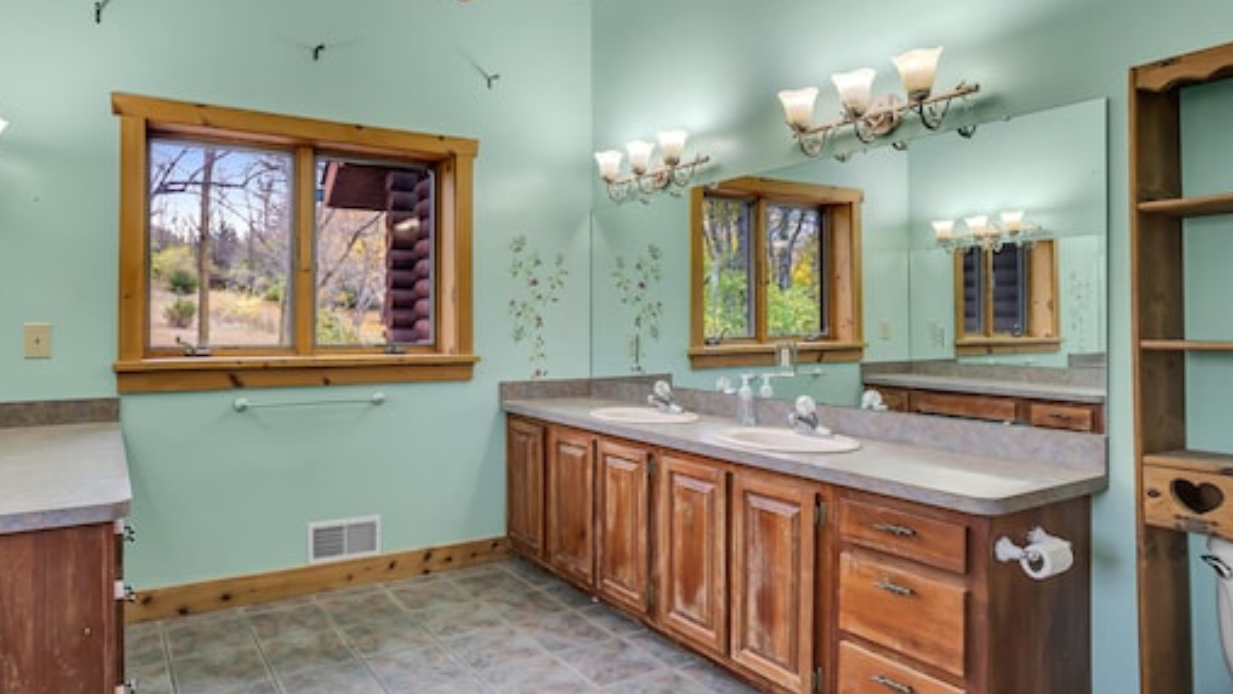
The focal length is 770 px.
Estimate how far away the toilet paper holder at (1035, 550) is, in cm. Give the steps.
Edge pixels: (1000, 537), (1067, 571)
True size ~ 17.6 cm
Apparent size = sqrt((1067 - 1000)**2 + (571 - 537)**2) = 75 px
Depth = focal length * true size / apparent size = 770 * 17.6 / 75 = 180.7 cm
